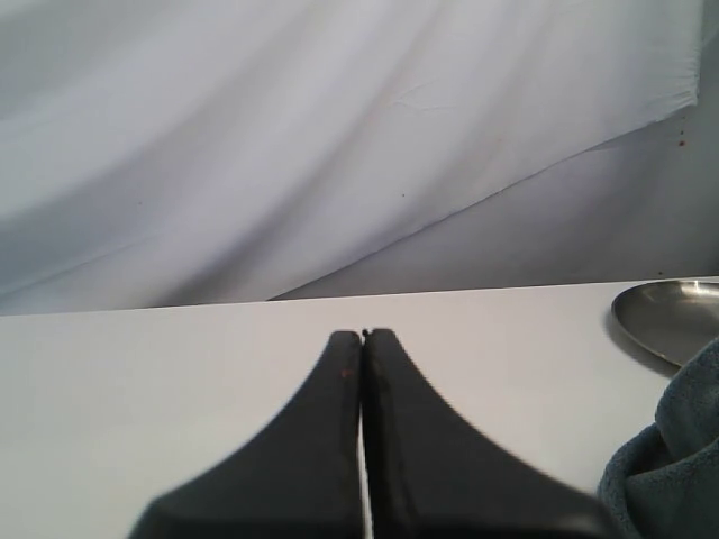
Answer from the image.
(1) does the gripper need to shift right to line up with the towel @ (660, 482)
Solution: Yes
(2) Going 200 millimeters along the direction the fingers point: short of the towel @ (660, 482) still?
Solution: No
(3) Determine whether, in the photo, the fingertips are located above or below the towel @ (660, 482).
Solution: Above
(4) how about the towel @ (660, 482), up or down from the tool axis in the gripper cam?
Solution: Down
